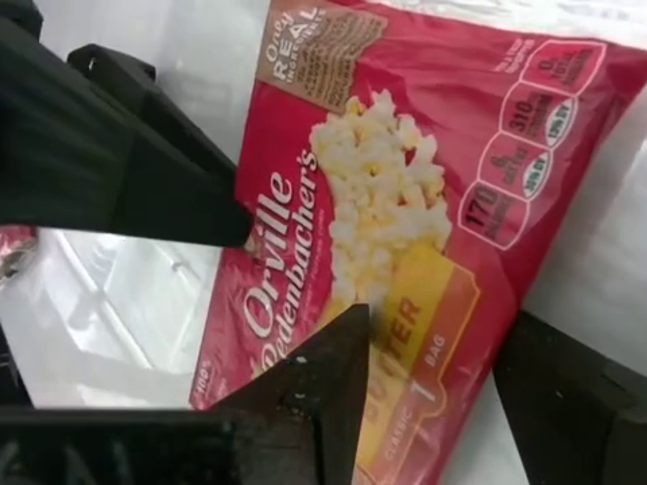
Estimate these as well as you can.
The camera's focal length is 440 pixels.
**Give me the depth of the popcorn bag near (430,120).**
9.4 cm

